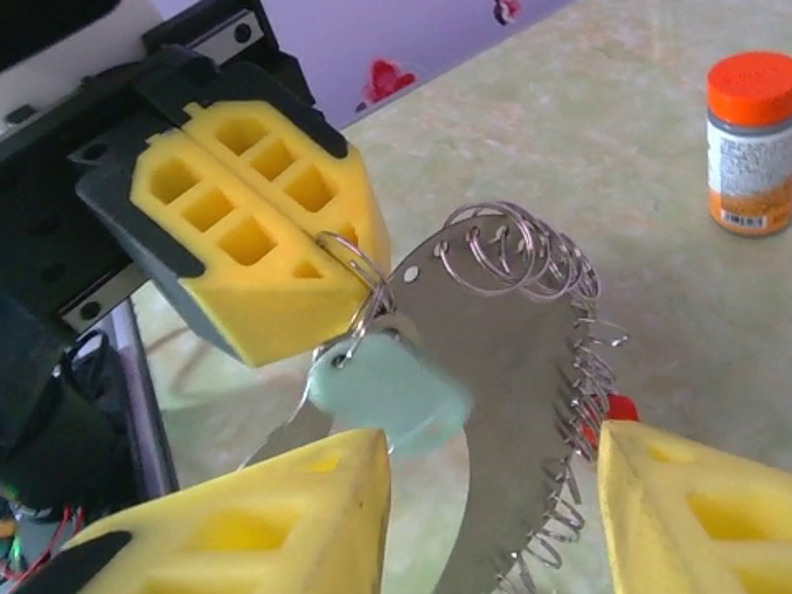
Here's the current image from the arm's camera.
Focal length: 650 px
Operator: Gripper pointing at the pale green tag near [381, 398] with under 0.02 meters of offset from its axis? Return a boolean.
Robot: false
Operator: What is the forward (approach-axis) distance from the jaw tips to the pale green tag near [381, 398] in metres? Round it. Answer in a sentence.
Robot: Only counting the approach direction, the pale green tag near [381, 398] is forward of the fingertip plane by 0.05 meters.
